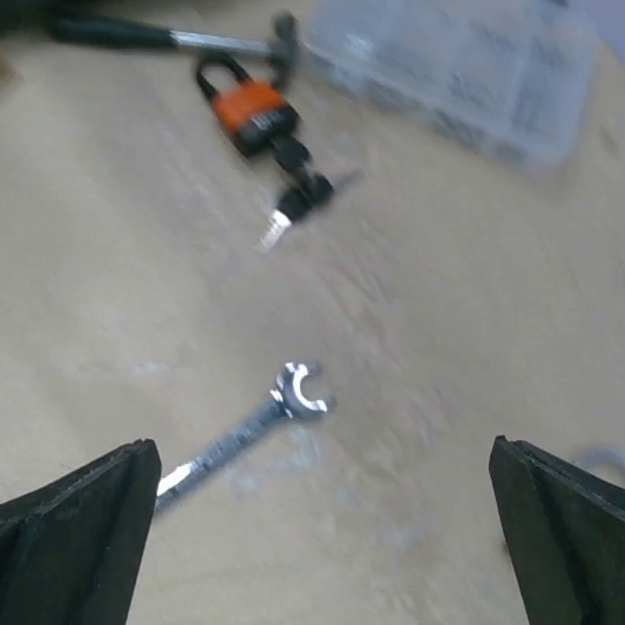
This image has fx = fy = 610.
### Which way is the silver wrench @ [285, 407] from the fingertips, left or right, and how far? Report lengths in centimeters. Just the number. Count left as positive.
2.5

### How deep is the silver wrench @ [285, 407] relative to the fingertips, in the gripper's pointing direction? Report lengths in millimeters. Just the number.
147

